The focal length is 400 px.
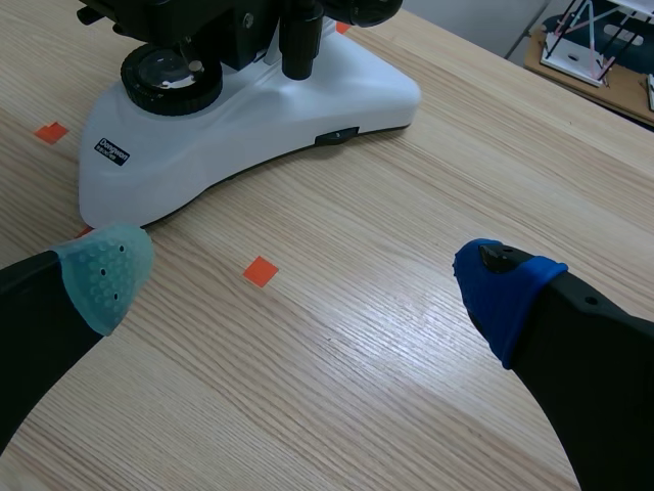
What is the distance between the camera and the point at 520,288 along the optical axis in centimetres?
9.2

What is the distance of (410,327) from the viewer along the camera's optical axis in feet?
0.97

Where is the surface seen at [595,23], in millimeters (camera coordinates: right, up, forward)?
(666, 561, 1003)

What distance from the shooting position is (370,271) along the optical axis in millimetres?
313

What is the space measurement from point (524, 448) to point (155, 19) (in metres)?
0.32

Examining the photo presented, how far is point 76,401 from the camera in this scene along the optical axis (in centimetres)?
24.0

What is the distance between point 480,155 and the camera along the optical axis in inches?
15.51

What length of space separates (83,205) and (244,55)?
0.499ft

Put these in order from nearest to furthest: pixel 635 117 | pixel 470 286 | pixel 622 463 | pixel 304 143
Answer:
pixel 622 463 < pixel 470 286 < pixel 304 143 < pixel 635 117

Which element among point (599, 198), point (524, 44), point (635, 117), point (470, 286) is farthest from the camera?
point (524, 44)

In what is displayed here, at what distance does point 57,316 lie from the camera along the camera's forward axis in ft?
0.28

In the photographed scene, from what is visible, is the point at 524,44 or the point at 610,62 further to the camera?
the point at 524,44

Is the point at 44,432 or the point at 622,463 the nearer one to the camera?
the point at 622,463

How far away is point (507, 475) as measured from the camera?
0.845ft

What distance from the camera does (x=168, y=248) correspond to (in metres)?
0.30

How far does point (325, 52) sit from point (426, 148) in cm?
12.9

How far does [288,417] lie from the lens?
0.25m

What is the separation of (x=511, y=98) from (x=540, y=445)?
0.35m

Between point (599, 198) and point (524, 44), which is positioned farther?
point (524, 44)

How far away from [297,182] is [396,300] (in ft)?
0.42

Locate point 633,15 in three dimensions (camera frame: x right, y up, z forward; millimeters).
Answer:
(719, 546, 948)

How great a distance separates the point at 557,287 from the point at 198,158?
0.814 ft

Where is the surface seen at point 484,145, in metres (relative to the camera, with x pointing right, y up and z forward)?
(0.153, 0.098, 0.402)
